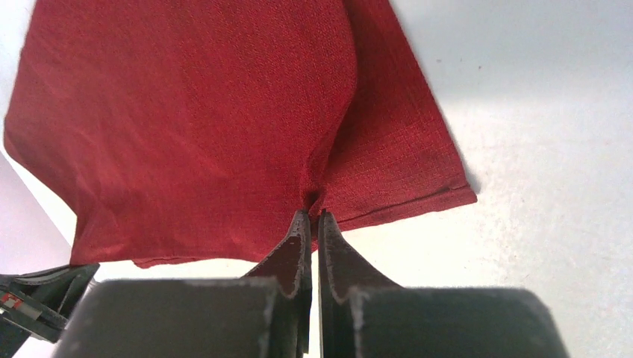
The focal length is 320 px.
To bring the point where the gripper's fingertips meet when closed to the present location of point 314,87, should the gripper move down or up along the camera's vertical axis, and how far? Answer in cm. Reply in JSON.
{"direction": "up", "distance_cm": 6.5}

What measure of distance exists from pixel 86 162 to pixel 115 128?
110mm

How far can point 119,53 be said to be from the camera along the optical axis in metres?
0.241

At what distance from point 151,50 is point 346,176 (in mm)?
161

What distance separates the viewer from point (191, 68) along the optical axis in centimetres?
20.9

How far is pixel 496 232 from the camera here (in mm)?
161

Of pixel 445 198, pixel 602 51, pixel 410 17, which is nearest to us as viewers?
pixel 602 51

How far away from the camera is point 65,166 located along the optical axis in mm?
409

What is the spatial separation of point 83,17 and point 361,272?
286 mm

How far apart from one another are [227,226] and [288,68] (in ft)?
0.515

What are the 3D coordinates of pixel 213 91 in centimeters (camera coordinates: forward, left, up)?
(21.0, 7.0, 5.8)

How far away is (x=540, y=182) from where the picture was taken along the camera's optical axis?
13.8 centimetres

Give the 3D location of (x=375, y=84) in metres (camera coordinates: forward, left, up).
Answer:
(0.153, -0.027, 0.045)

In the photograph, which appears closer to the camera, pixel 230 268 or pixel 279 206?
pixel 279 206

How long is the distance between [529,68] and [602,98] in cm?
2.6

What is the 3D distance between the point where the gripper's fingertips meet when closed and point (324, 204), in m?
0.057

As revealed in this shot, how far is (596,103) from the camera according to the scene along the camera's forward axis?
0.377 feet

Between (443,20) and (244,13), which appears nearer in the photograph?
(443,20)

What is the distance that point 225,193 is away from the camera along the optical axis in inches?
10.17

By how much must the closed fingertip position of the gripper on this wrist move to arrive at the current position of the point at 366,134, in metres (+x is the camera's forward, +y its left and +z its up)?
(0.019, -0.026, 0.040)

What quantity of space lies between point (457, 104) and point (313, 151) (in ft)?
0.269

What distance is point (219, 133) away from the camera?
0.227 m

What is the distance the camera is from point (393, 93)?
151mm

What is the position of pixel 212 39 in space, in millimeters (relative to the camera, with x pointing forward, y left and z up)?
(189, 63, 82)

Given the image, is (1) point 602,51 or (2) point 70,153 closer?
(1) point 602,51

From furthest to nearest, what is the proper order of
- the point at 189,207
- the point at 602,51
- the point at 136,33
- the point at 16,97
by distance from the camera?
1. the point at 16,97
2. the point at 189,207
3. the point at 136,33
4. the point at 602,51

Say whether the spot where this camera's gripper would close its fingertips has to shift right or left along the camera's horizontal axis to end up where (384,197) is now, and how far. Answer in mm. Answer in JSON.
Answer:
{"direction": "right", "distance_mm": 38}
